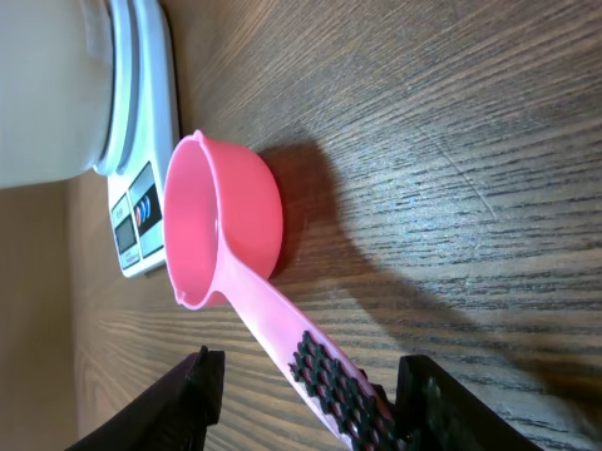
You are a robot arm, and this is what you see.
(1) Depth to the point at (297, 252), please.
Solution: 16.6 cm.
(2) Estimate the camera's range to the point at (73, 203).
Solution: 84.2 cm.
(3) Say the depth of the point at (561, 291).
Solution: 8.5 cm.
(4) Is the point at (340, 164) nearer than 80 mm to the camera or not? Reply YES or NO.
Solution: NO.
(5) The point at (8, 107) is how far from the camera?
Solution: 22.4 cm.
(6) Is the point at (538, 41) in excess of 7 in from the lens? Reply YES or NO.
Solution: NO.
